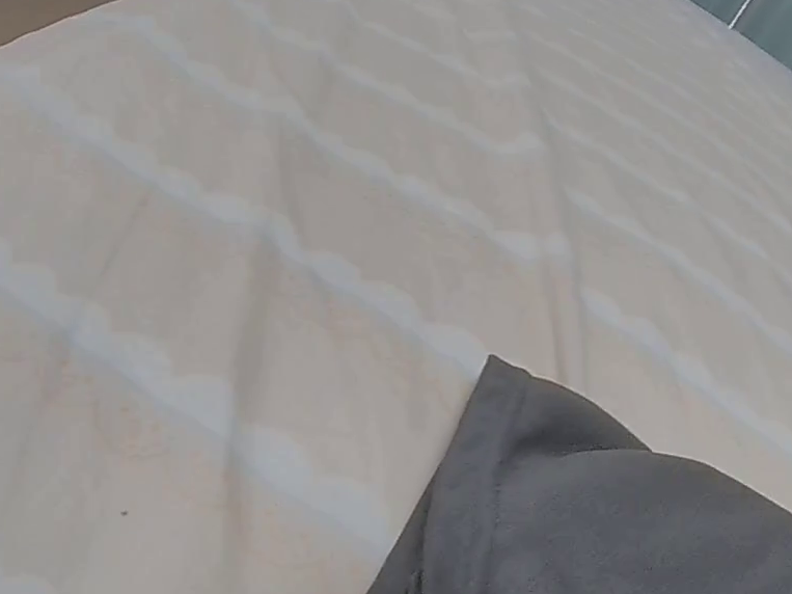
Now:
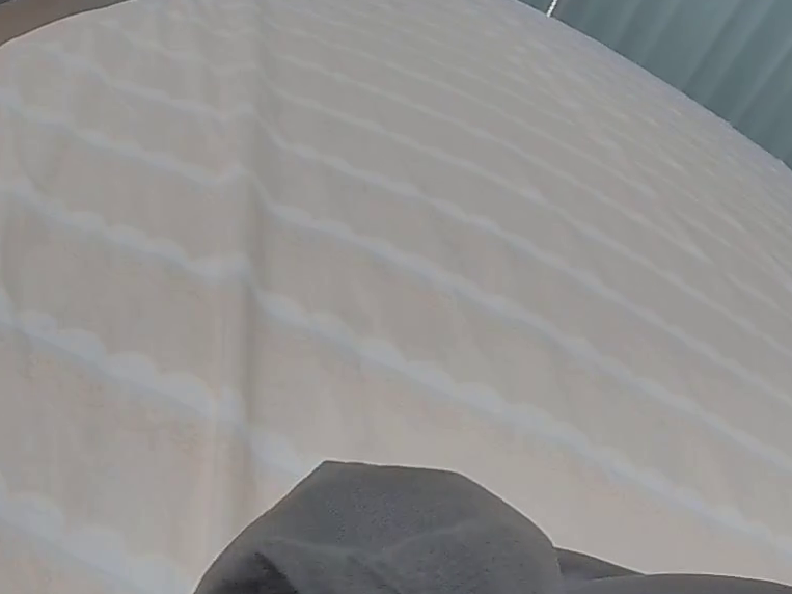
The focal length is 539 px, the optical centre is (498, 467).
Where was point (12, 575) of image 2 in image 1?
[325, 583]
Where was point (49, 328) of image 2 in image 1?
[348, 277]
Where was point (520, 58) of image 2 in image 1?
[731, 75]
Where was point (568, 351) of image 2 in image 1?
out of view
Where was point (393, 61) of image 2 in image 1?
[630, 59]
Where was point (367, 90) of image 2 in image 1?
[617, 85]
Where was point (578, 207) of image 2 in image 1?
out of view
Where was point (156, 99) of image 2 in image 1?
[417, 50]
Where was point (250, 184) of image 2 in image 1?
[543, 161]
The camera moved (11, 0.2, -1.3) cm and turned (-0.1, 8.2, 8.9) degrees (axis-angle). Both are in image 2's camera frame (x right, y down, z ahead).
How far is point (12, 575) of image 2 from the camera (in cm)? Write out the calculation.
In image 1: (325, 583)
Lens distortion: too large to triangulate
Estimated depth ≈ 14.9 cm
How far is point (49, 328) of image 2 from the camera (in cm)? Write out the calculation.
In image 1: (348, 277)
Lens distortion: too large to triangulate
Estimated depth ≈ 19.8 cm
